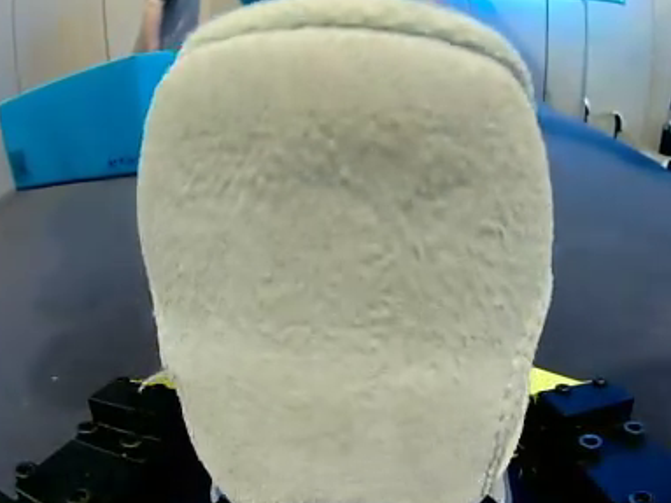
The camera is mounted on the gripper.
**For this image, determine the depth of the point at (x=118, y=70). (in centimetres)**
32.7

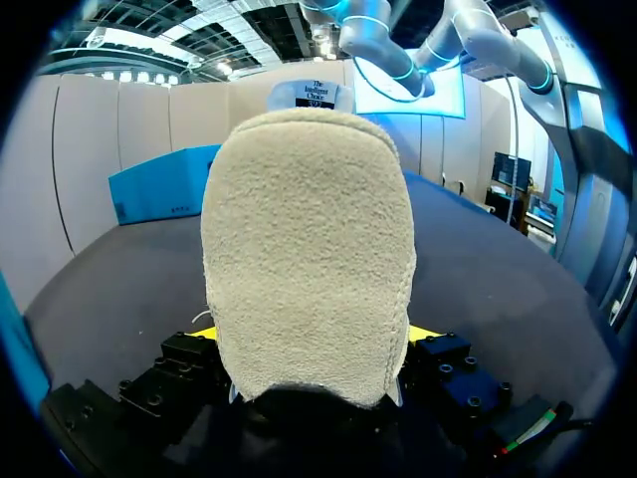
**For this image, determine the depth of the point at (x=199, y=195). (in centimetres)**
38.7

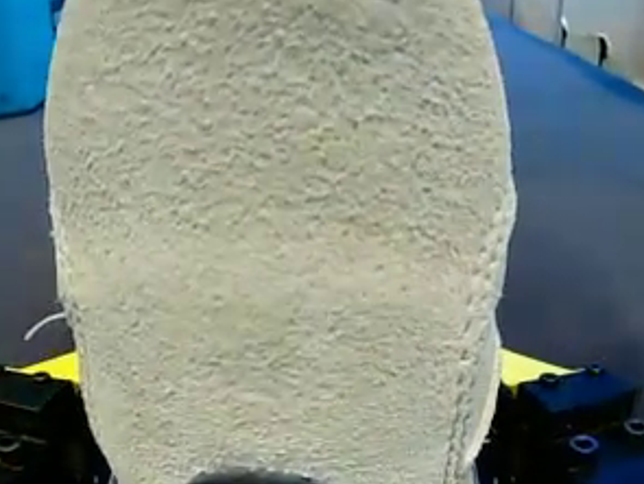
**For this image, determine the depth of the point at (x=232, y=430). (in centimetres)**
5.2

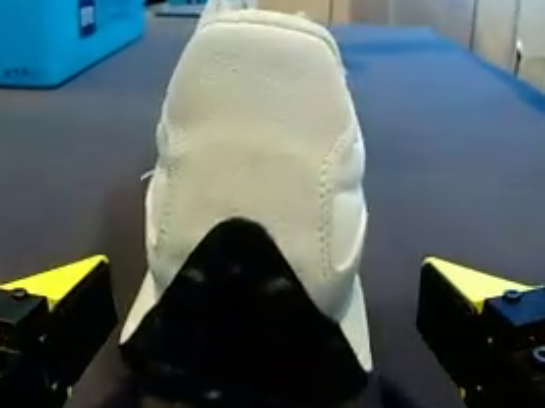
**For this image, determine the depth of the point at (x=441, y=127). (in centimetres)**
38.5

